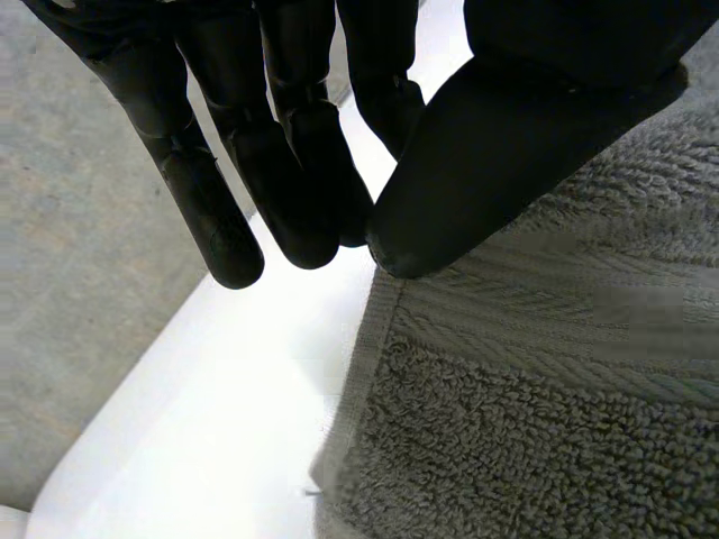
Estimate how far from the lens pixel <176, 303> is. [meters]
That's 0.521 m.
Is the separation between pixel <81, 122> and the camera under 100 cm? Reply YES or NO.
YES
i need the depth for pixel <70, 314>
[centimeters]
46.8 cm from the camera.
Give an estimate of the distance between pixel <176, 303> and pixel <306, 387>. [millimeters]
It comes to 298 mm.
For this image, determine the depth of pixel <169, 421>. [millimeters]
Estimated at 378 mm.
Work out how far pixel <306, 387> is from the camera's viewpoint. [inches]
I'd estimate 11.3 in.
